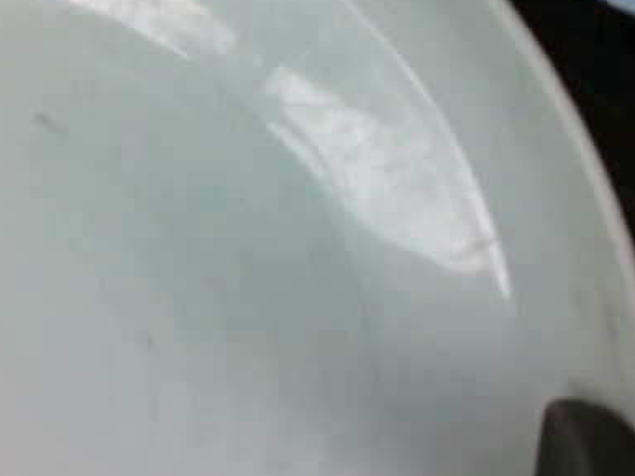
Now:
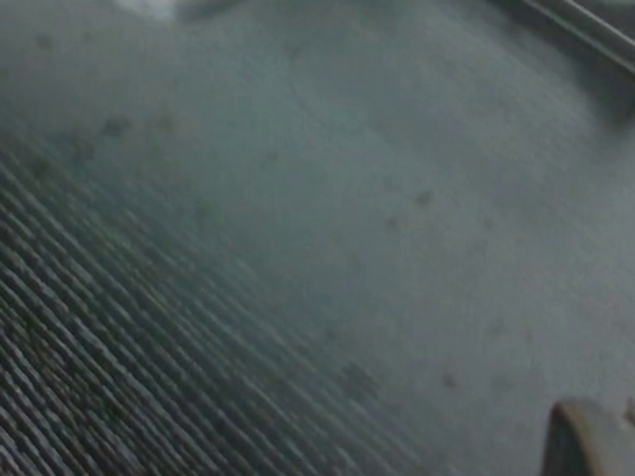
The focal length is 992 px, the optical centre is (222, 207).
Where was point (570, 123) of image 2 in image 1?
out of view
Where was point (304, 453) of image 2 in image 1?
out of view
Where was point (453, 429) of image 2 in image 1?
out of view
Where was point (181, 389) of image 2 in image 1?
out of view
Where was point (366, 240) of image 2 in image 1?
out of view
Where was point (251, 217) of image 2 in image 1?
out of view
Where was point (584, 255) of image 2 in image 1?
out of view
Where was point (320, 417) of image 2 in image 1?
out of view
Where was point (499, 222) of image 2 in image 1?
out of view
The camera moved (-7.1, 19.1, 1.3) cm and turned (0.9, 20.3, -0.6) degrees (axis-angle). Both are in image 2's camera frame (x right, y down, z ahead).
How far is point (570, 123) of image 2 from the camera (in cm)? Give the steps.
Match in image 1: out of view, so can't triangulate
Depth by eye ≈ 43.1 cm
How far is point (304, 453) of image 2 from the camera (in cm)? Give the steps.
Match in image 1: out of view, so can't triangulate
Depth by eye ≈ 35.3 cm
